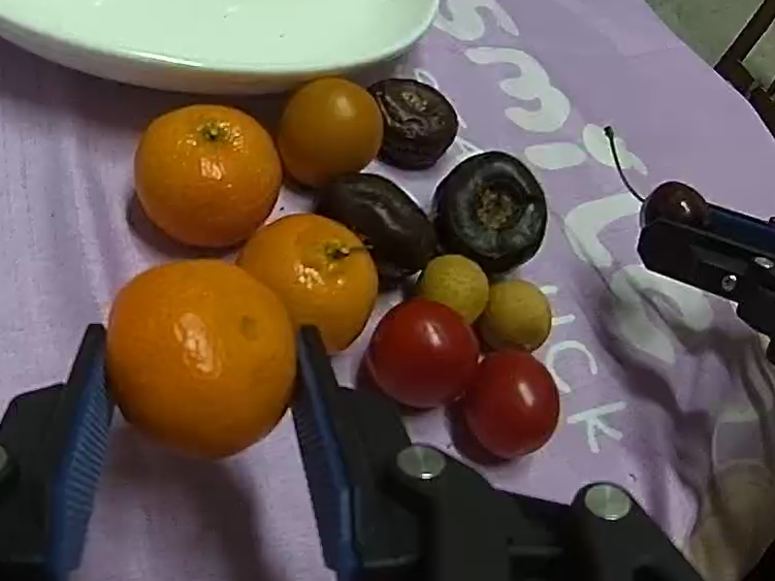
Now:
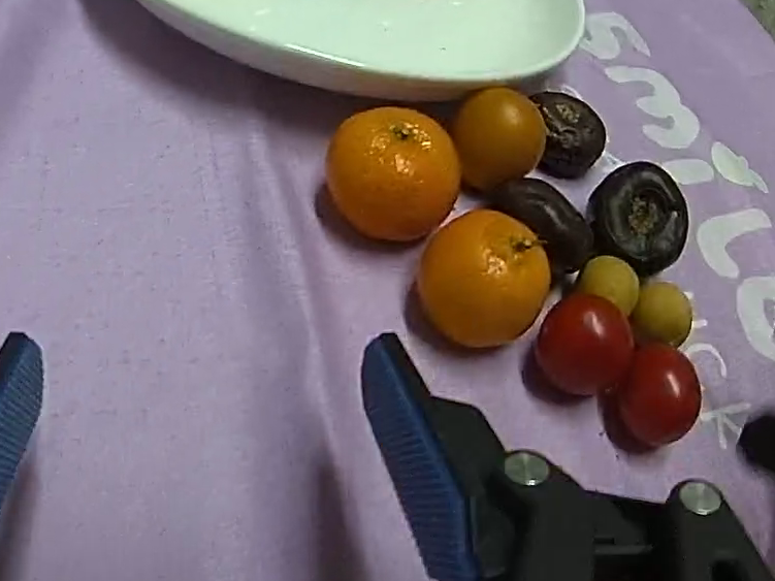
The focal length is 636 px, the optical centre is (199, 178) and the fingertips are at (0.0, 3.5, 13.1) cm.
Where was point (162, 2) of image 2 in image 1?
out of view
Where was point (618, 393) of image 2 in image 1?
[465, 403]
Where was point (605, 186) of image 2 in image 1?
[451, 179]
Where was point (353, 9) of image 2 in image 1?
out of view
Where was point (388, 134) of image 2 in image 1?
[195, 135]
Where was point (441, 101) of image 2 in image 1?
[274, 93]
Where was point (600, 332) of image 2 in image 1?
[437, 342]
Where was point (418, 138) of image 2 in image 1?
[228, 138]
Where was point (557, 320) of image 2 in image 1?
[390, 328]
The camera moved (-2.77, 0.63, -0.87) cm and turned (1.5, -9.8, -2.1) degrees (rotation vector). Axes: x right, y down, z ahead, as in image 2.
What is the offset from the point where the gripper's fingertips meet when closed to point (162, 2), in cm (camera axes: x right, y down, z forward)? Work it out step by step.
In image 1: out of view, so can't triangulate
Depth by eye ≈ 22.1 cm
Right of the camera ≈ -1.3 cm
Down from the camera ≈ -6.3 cm
From the fingertips = (right, down, depth) - fingertips = (-1.3, -6.3, 22.1) - (0.0, 3.5, 13.1) = (-1.3, -9.8, 9.0) cm
Between the fingers? no
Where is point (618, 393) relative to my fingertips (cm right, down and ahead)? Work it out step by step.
In image 1: (465, 403)
Lens distortion: too large to triangulate
Depth by eye ≈ 15.4 cm
Right of the camera ≈ 12.7 cm
Down from the camera ≈ 6.5 cm
From the fingertips = (right, down, depth) - fingertips = (12.7, 6.5, 15.4) - (0.0, 3.5, 13.1) = (12.7, 3.0, 2.3) cm
Between the fingers? no
